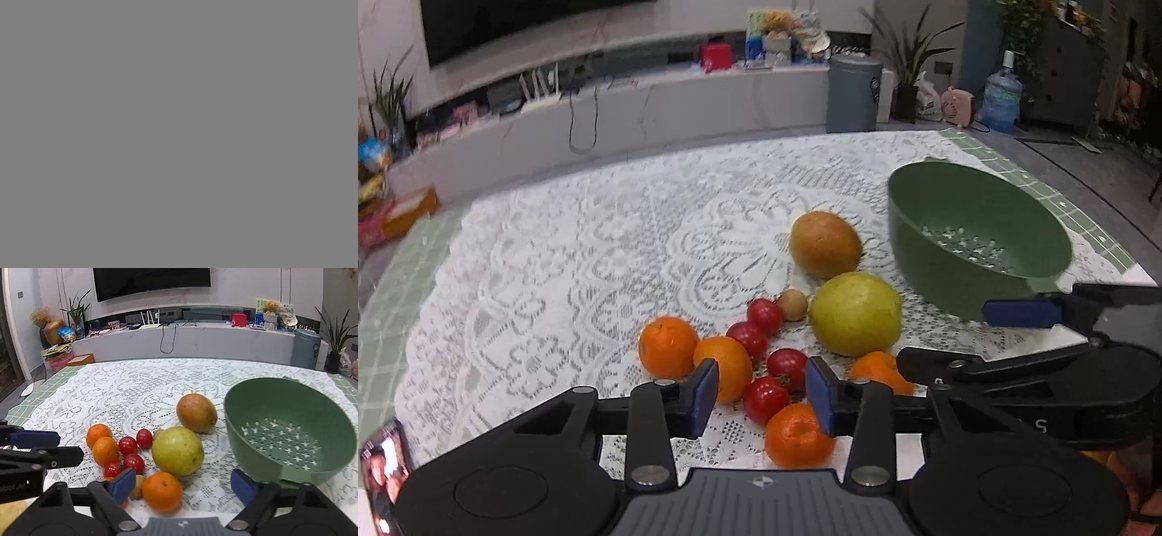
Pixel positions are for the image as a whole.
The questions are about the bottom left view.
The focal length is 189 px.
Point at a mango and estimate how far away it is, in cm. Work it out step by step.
Location: (196, 412)
Opposite edges: (178, 402), (216, 423)
Size in the image = sqrt((216 - 178)**2 + (423 - 402)**2) = 43 px
Real size ~ 6.9 cm
Depth = focal length * real size / size in the image = 189 * 6.9 / 43 = 30.3 cm
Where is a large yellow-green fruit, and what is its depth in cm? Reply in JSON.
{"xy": [177, 451], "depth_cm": 21.6}
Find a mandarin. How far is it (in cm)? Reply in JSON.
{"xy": [162, 491], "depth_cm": 19.6}
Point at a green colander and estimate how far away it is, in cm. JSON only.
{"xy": [290, 431], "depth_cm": 30.1}
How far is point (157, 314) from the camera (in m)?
1.669
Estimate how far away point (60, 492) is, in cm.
7.3
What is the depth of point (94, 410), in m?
0.391
